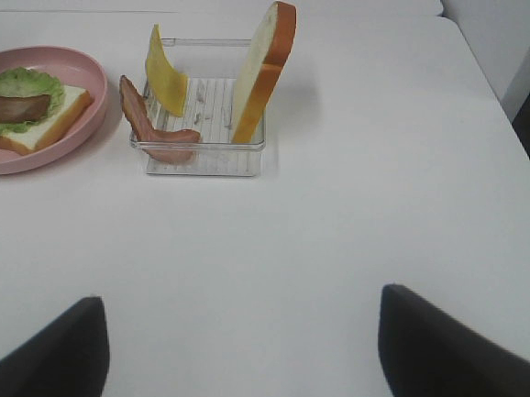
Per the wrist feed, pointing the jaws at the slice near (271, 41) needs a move up.
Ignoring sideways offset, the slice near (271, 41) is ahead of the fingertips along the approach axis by 34 centimetres.
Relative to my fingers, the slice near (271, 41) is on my right.
